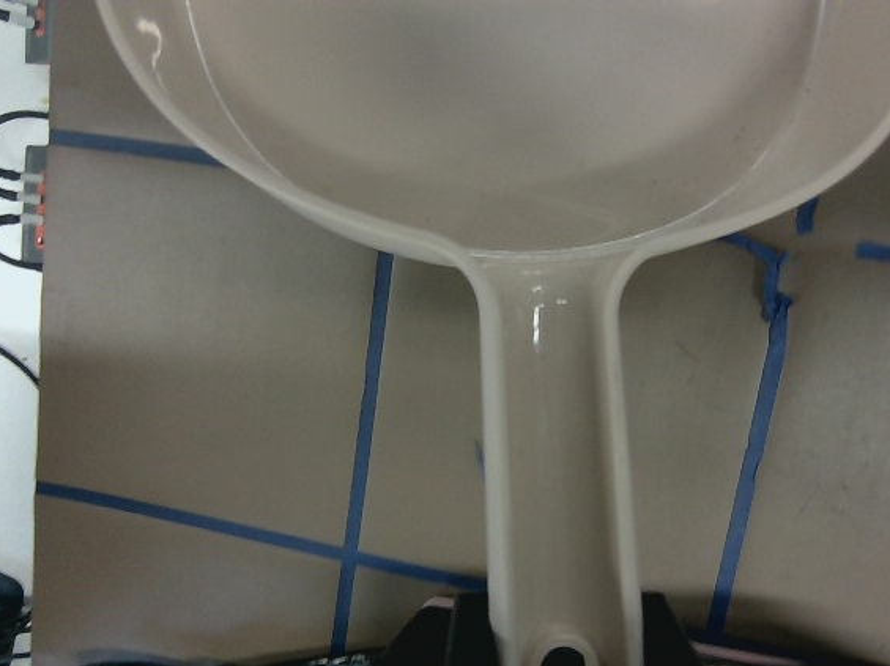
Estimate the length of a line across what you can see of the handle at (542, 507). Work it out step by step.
Real size: about 2.9 cm
Edge pixels: (488, 510), (631, 503)
Apparent size = sqrt((631 - 488)^2 + (510 - 503)^2) = 143 px
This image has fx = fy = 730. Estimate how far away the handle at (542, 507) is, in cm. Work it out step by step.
Depth = focal length * real size / apparent size = 730 * 2.9 / 143 = 14.8 cm
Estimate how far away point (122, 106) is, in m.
0.458
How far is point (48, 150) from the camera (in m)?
0.473
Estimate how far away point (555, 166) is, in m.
0.230
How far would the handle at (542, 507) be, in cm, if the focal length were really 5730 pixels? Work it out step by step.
Depth = focal length * real size / apparent size = 5730 * 2.9 / 143 = 116.2 cm
